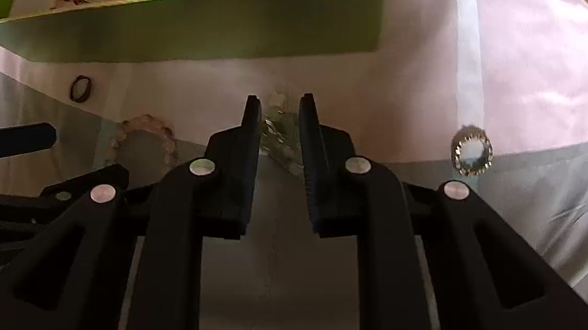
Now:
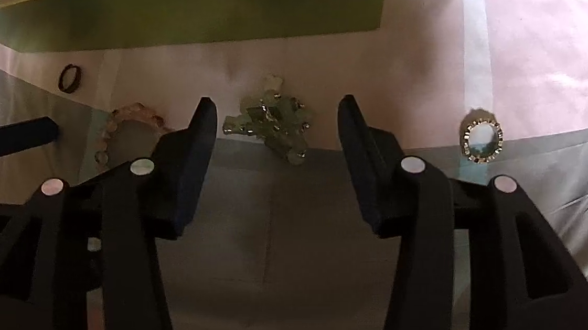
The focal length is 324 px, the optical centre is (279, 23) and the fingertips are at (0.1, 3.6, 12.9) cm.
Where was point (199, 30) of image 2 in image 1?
[208, 48]
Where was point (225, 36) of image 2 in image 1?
[232, 54]
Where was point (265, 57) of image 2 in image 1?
[270, 75]
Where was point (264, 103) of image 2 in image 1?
[268, 118]
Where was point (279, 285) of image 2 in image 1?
[279, 289]
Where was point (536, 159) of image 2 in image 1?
[526, 173]
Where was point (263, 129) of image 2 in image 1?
[267, 142]
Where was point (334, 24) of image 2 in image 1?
[336, 45]
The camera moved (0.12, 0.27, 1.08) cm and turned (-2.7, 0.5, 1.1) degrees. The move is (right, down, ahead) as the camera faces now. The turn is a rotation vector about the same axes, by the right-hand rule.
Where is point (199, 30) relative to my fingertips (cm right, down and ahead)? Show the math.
Same point in image 1: (208, 48)
Lens distortion: small
With the camera's turn undone = (208, 48) rotated by (2.7, -0.5, -1.1) degrees = (206, 34)
Shift in x = 206 − 199 = 7 px, too small to triangulate
Depth ≈ 15.7 cm
Right of the camera = (x − centre x) × depth ÷ focal length = (199 − 279) × 15.7 ÷ 324 = -3.9 cm
Down from the camera = (y − centre y) × depth ÷ focal length = (30 − 23) × 15.7 ÷ 324 = 0.3 cm
From the fingertips = (right, down, depth) − fingertips = (-3.9, 0.3, 15.7) − (0.1, 3.6, 12.9) = (-4.0, -3.3, 2.8) cm
Would closing now pinch that exact spot? no
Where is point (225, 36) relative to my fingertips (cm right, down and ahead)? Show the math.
Same point in image 1: (232, 54)
Lens distortion: small
With the camera's turn undone = (232, 54) rotated by (2.7, -0.5, -1.1) degrees = (230, 40)
Shift in x = 230 − 225 = 5 px, too small to triangulate
Depth ≈ 16.4 cm
Right of the camera = (x − centre x) × depth ÷ focal length = (225 − 279) × 16.4 ÷ 324 = -2.7 cm
Down from the camera = (y − centre y) × depth ÷ focal length = (36 − 23) × 16.4 ÷ 324 = 0.7 cm
From the fingertips = (right, down, depth) − fingertips = (-2.7, 0.7, 16.4) − (0.1, 3.6, 12.9) = (-2.8, -2.9, 3.5) cm
Would closing now pinch that exact spot? no
